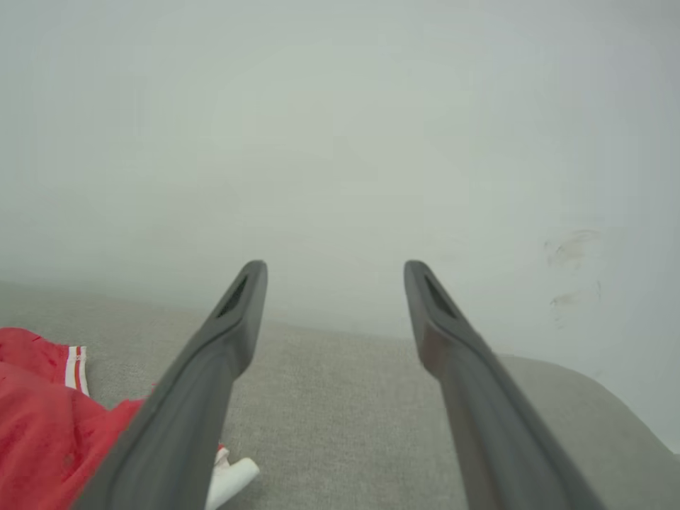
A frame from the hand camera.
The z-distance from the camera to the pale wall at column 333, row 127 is 54.5 centimetres.
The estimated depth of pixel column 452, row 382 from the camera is 7.3 centimetres.
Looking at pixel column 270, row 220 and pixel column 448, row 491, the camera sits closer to pixel column 448, row 491.
